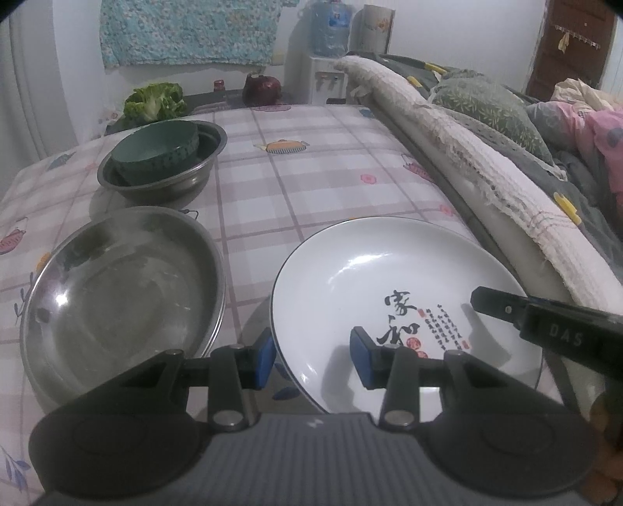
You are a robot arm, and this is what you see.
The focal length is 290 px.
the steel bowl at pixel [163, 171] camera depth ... 275 mm.
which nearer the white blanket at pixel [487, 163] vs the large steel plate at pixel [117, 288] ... The large steel plate.
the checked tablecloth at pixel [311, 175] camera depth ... 352 mm.
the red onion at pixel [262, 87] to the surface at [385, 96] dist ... 282 mm.
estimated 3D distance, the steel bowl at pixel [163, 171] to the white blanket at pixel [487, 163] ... 420 mm.
